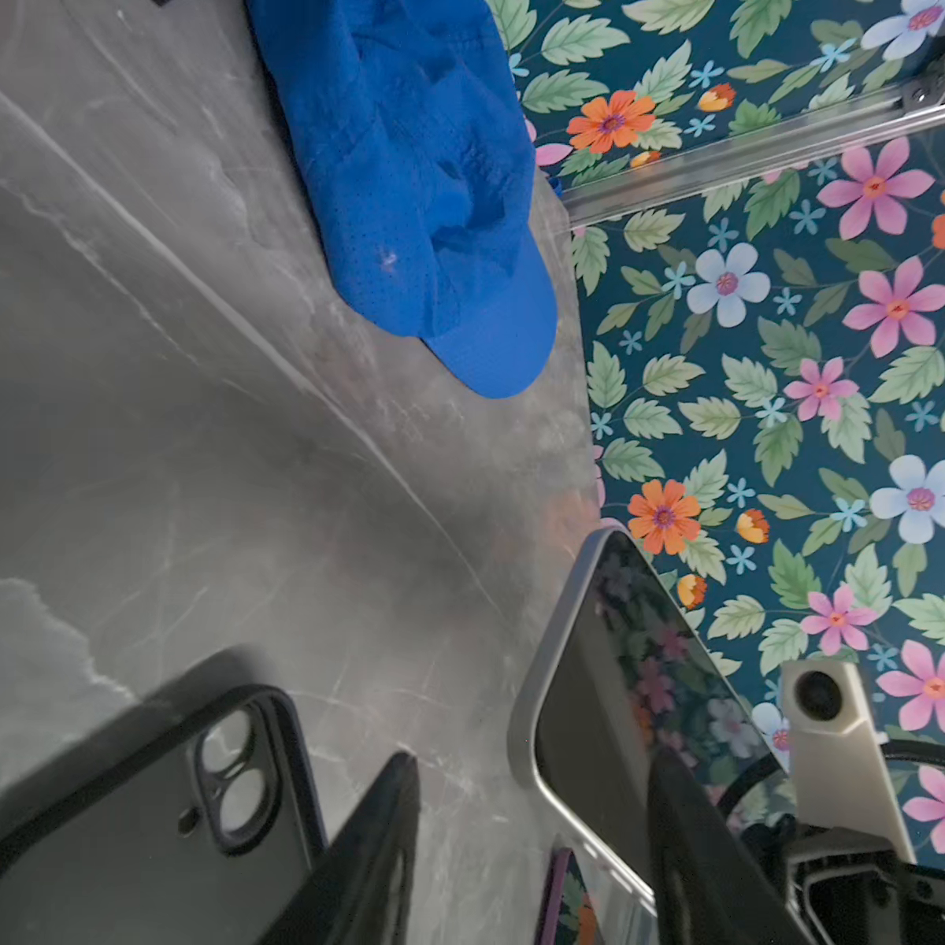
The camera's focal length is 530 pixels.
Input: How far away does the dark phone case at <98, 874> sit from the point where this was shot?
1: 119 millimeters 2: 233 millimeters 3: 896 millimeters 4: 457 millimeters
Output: 1: 119 millimeters
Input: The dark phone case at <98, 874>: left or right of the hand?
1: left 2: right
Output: 1: left
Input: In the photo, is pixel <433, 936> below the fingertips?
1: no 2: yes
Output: 2: yes
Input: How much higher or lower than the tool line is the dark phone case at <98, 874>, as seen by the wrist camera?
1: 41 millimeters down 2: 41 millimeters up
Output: 1: 41 millimeters down
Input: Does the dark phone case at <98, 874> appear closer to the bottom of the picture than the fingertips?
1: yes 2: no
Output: 1: yes
